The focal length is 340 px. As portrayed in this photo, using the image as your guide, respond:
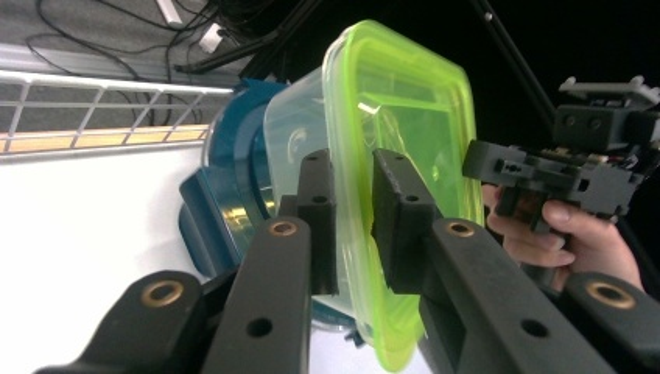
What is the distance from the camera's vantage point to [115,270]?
165 millimetres

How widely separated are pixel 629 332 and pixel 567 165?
194 mm

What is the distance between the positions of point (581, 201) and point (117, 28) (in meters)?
1.54

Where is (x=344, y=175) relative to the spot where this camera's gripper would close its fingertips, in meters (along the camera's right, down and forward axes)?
(0.000, 0.001, 0.004)

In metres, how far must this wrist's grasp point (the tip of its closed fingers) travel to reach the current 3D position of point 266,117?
0.08

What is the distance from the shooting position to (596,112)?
24.0cm

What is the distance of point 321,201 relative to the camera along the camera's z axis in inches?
3.49

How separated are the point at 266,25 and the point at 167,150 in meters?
2.03

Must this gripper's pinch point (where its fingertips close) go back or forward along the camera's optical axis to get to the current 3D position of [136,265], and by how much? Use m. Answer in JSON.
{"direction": "forward", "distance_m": 0.065}

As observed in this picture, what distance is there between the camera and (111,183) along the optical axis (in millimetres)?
184

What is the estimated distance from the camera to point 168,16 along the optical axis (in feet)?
4.93

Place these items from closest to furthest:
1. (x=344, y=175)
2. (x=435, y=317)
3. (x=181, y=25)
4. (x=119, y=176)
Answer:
(x=435, y=317)
(x=344, y=175)
(x=119, y=176)
(x=181, y=25)

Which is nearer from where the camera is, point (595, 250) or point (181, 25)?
point (595, 250)

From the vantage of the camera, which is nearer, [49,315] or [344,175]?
[344,175]

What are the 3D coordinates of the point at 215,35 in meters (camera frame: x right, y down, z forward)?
(-0.578, -0.767, 1.696)

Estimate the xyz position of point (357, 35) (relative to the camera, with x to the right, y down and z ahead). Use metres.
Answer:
(0.010, -0.058, 0.130)

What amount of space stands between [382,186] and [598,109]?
23.1 centimetres

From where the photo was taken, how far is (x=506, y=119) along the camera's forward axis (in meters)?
1.17

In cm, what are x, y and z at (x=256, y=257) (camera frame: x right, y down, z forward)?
(-1.5, 1.4, 6.8)

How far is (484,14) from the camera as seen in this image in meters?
1.14

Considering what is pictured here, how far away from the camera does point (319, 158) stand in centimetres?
11.7

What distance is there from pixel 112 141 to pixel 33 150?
0.04 m

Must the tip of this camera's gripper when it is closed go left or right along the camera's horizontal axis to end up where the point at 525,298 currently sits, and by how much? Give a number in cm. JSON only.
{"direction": "right", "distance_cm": 2.8}

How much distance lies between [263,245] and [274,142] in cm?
10.1

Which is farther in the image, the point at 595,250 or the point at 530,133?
the point at 530,133

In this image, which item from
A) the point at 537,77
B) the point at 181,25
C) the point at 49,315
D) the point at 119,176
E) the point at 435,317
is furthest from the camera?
the point at 181,25

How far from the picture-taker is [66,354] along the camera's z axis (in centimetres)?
13.8
